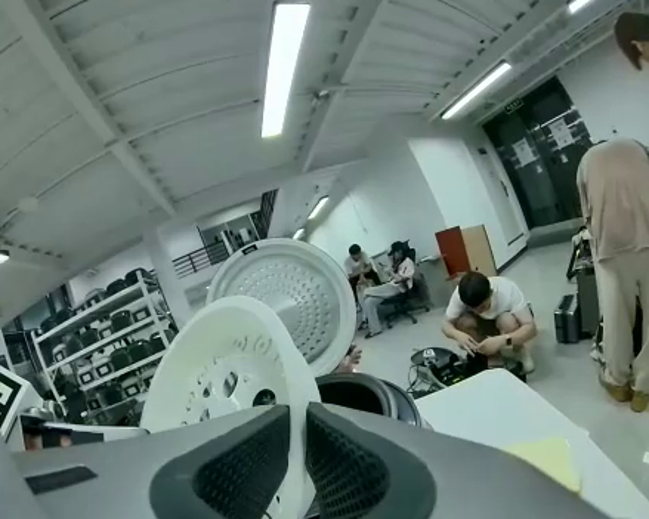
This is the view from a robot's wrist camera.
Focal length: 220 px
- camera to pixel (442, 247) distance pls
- 2.98 m
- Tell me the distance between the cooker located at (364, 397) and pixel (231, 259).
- 0.31 m
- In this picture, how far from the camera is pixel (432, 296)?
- 2.98 m
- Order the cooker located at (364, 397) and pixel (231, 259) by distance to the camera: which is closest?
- the cooker located at (364, 397)
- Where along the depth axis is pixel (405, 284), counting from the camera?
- 3.02 m
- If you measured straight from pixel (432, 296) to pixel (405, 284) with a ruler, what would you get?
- 0.42 m
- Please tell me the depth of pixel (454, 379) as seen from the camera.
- 1.36 m
